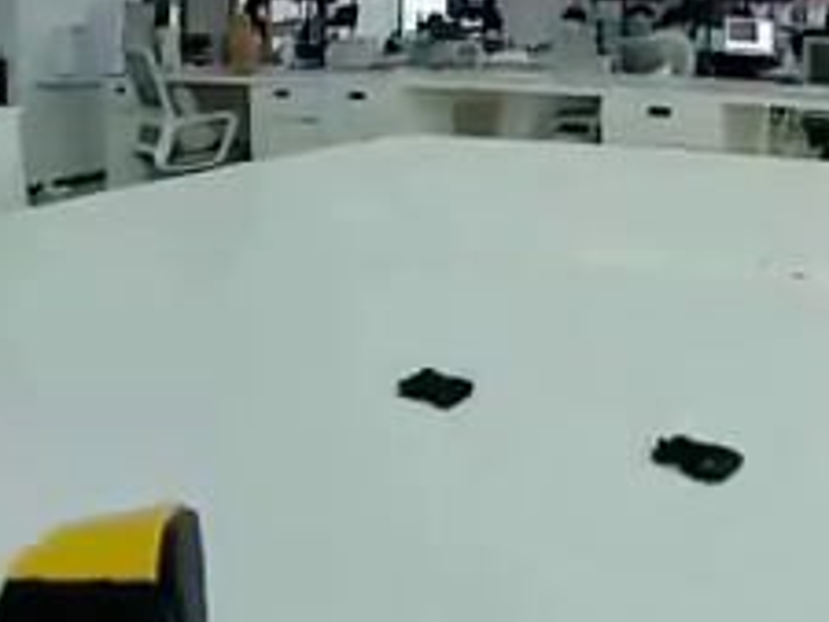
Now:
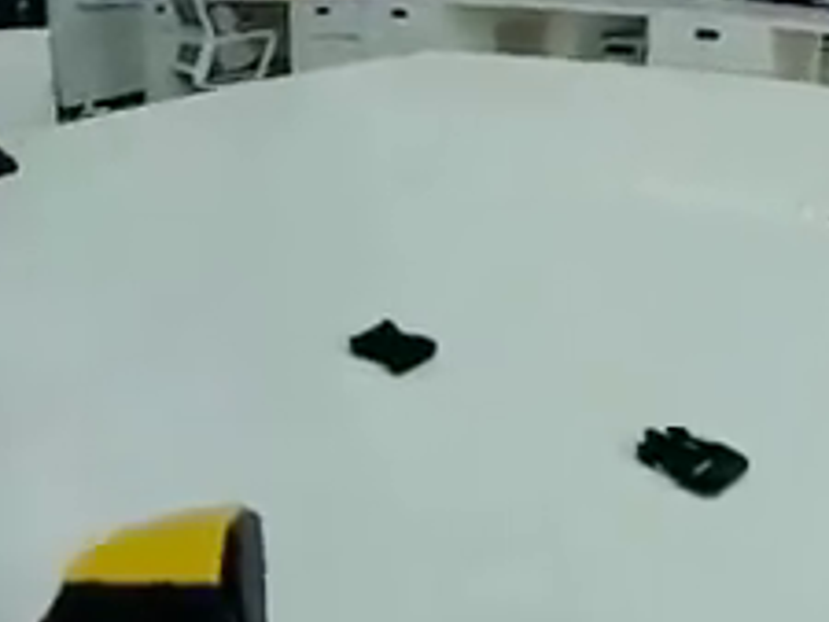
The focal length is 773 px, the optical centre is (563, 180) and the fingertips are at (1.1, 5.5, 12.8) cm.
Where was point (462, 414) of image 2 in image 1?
[494, 438]
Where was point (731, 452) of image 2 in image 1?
[727, 451]
